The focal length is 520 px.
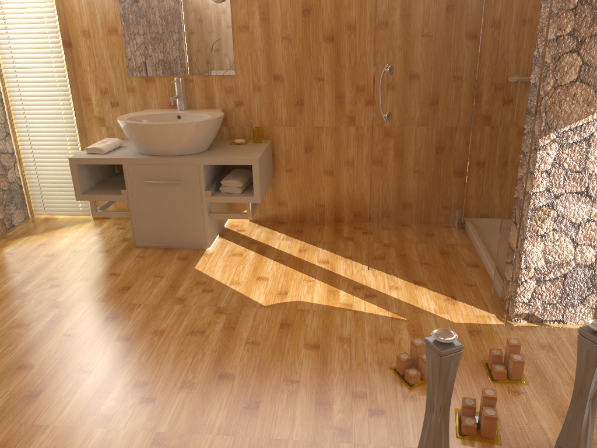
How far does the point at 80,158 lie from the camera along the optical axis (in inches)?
120

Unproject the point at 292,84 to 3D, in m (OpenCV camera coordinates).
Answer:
(-0.04, -0.88, 3.24)

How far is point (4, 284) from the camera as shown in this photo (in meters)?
2.79

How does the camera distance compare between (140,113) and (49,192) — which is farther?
(49,192)

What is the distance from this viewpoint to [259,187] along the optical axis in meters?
2.99

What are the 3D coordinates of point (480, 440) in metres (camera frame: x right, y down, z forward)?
(0.59, 0.70, 1.68)

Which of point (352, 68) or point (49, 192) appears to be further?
point (49, 192)

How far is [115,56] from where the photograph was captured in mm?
3296

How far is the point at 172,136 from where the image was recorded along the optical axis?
2.93 m

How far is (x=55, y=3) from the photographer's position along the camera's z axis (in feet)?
10.6

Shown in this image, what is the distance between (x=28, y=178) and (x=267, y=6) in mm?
2066

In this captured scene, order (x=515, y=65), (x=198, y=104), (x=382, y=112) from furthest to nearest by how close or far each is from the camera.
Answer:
(x=198, y=104)
(x=515, y=65)
(x=382, y=112)

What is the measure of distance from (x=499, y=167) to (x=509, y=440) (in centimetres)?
203

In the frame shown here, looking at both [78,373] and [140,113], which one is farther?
[140,113]

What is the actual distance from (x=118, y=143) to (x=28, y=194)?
3.17 ft

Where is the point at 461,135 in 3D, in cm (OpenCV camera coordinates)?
(99, -54, 313)

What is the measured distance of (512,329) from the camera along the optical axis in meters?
2.28

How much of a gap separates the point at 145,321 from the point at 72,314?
38cm

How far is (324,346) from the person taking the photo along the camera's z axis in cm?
219

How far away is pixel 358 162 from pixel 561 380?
1841 millimetres

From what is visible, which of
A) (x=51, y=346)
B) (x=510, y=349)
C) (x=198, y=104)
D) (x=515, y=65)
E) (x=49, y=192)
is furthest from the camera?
(x=49, y=192)

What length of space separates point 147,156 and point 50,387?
1477 mm

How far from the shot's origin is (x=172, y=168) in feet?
9.84
